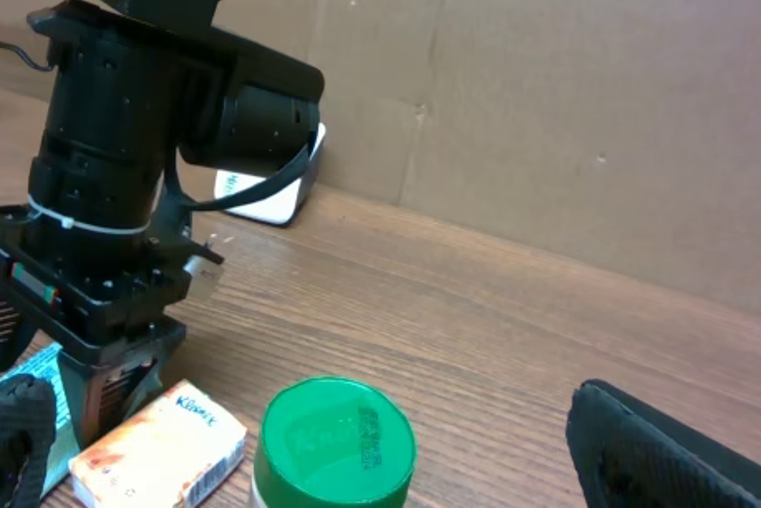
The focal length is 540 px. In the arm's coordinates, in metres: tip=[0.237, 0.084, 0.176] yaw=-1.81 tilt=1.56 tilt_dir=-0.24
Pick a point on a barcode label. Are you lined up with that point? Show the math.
Barcode label: at (216, 473)
Going straight down, the gripper lands: below the picture
Offset right in the picture: about -0.027 m
Offset up in the picture: about 0.121 m
Picture right, in the arm's axes = (cos(yaw), sin(yaw)) = (cos(-1.81), sin(-1.81)) = (-0.237, -0.972)
Picture up, in the arm's axes = (-sin(yaw), cos(yaw)) = (0.972, -0.237)
Move = offset right * picture right + offset up * picture up = -0.027 * (-0.237, -0.972) + 0.121 * (0.972, -0.237) = (0.124, -0.002) m
Target = tip + move = (0.237, 0.084) + (0.124, -0.002) = (0.361, 0.082) m
Length of the move = sqrt(0.124^2 + (-0.002)^2) = 0.124 m
Lined up (within 0.02 m)? 0.124 >= 0.02, so no
